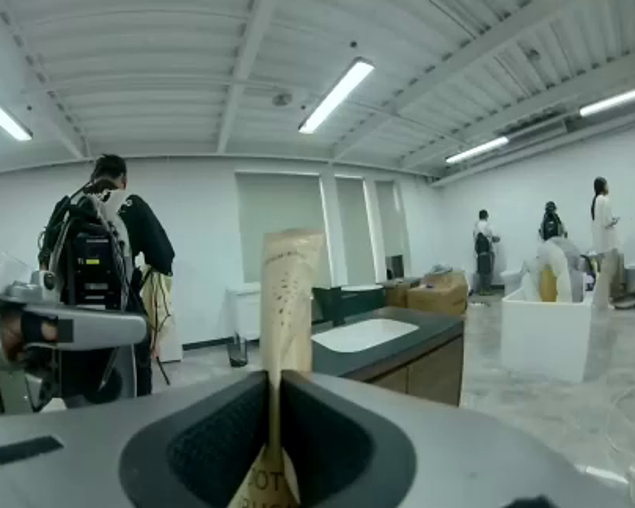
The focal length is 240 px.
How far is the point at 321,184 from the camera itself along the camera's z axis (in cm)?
419.8

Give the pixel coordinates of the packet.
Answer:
(288, 302)

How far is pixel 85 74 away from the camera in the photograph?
1.15m

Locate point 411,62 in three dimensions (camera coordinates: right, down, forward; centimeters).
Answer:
(105.2, -196.1, 202.7)

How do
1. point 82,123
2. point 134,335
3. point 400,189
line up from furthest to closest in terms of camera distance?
point 400,189 > point 82,123 > point 134,335

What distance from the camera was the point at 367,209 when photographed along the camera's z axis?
186.53 inches

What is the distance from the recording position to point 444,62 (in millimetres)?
2004

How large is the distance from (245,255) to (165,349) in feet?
5.68

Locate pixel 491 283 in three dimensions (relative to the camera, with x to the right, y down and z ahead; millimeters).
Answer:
(3557, 603, 4406)

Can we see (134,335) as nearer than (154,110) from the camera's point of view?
Yes

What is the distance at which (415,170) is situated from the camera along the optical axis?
4940 mm

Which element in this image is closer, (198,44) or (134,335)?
(134,335)

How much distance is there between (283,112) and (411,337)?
288.5cm

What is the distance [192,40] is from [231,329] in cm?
344.3

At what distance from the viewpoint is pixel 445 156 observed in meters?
4.50

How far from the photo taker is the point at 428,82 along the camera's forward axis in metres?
2.22

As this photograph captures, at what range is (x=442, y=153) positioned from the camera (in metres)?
4.01

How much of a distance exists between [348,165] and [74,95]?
14.432 feet
